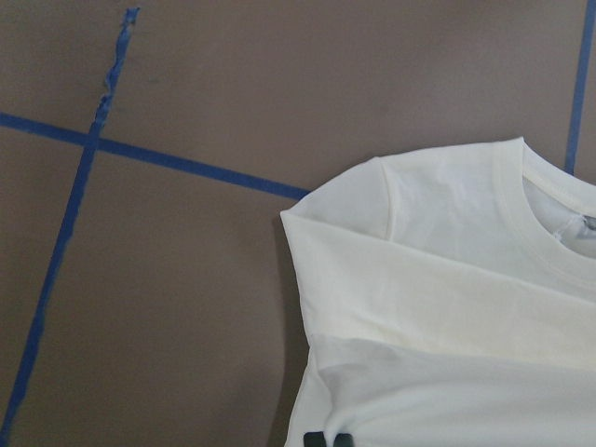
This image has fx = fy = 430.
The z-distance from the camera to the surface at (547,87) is 0.390 metres.
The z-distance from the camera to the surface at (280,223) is 0.352 metres.
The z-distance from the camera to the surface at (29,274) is 0.327 metres.
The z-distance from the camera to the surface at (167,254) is 0.339 metres.
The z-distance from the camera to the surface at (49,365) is 0.322 metres.
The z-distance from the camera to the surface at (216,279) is 0.341 metres.
